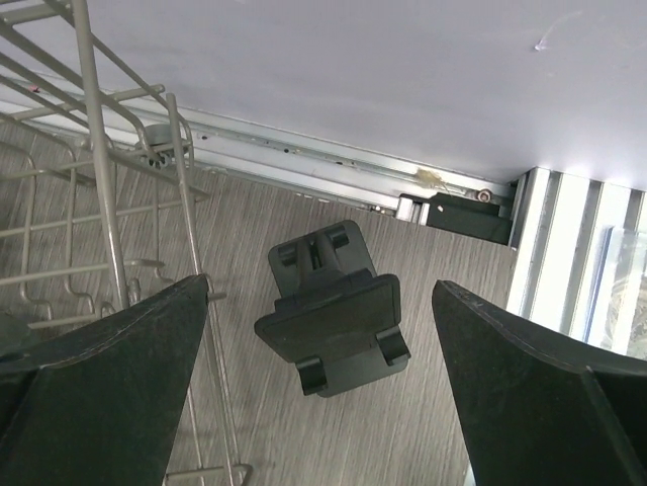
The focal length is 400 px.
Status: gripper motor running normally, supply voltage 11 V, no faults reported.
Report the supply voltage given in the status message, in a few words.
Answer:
11 V
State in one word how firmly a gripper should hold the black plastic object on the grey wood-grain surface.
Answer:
Gently
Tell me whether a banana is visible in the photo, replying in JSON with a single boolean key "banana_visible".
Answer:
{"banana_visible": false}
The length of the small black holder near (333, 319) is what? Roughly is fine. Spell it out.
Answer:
Eleven centimetres.
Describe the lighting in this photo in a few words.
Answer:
Fairly dim and even
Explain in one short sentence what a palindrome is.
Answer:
A palindrome is a word or phrase that reads the same backwards as forwards.
